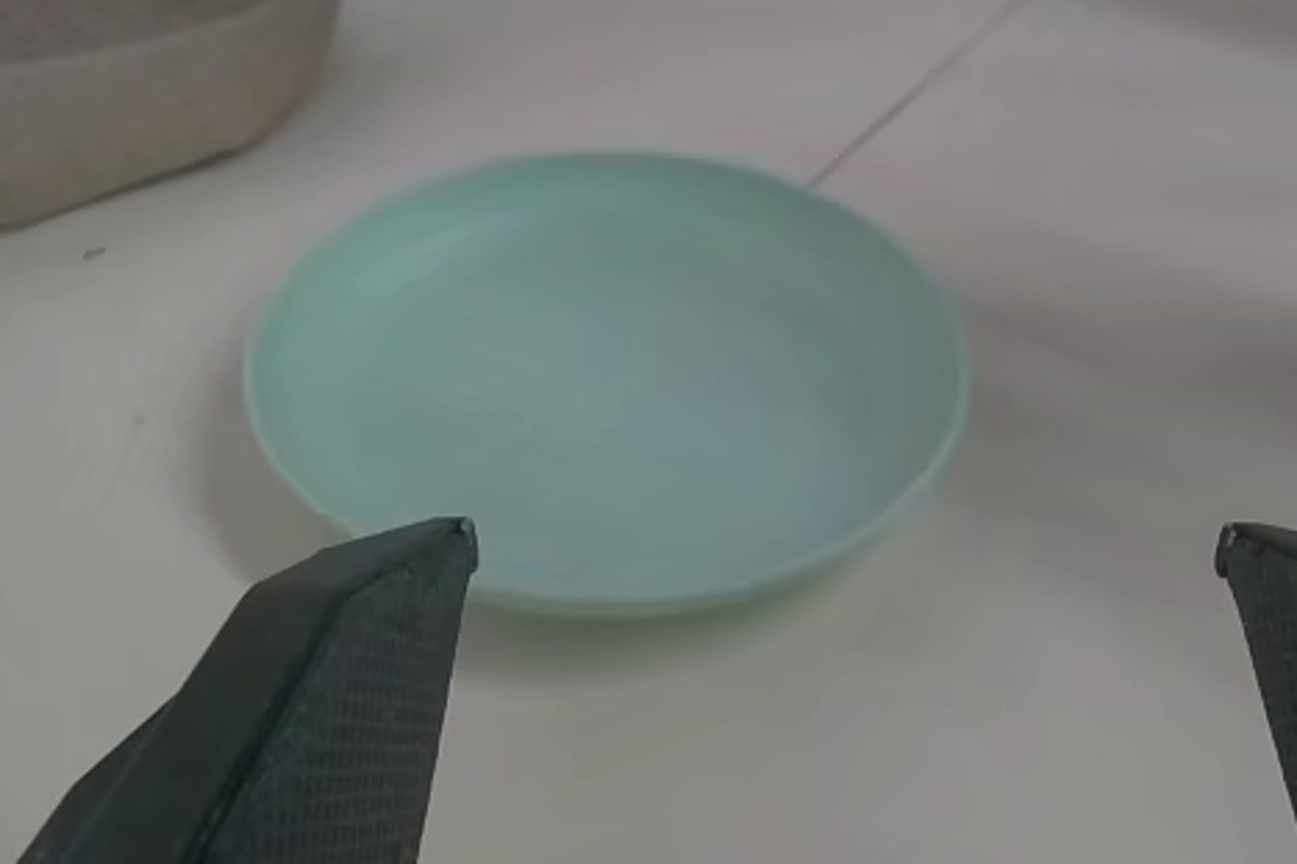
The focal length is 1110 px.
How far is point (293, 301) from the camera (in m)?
0.341
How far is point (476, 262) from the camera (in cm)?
38.3
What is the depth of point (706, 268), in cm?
38.8
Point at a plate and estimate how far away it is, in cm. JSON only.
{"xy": [606, 373], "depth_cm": 34.8}
